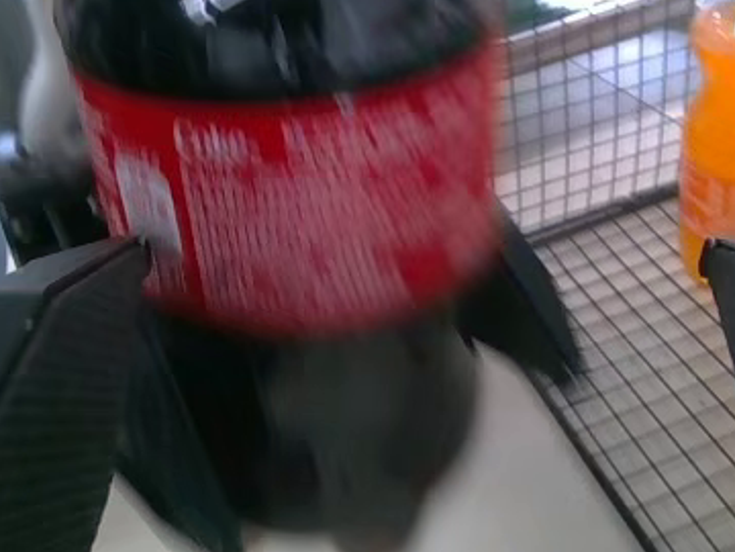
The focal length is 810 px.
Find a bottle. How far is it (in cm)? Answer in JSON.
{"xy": [290, 129], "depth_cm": 9.4}
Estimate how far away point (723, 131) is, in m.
0.301
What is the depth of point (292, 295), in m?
0.105
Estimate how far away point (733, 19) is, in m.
0.284
